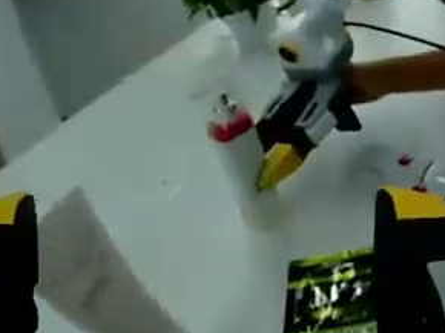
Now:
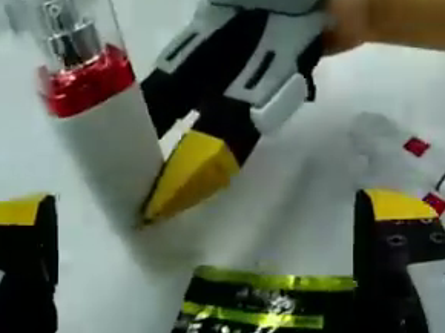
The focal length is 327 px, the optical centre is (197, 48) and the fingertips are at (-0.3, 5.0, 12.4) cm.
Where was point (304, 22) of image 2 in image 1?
[332, 83]
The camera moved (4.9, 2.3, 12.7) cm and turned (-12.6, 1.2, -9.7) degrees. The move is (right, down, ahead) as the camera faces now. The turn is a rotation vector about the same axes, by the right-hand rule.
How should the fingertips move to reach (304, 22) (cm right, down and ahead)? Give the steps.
Match in image 1: (332, 83)
Lens distortion: too large to triangulate
Depth ≈ 17.4 cm
Right of the camera ≈ 5.9 cm
Down from the camera ≈ -1.4 cm
Offset = (right, down, depth) - fingertips = (5.9, -1.4, 17.4) - (-0.3, 5.0, 12.4) = (6.2, -6.4, 5.0) cm
Would the fingertips close on that exact spot? no
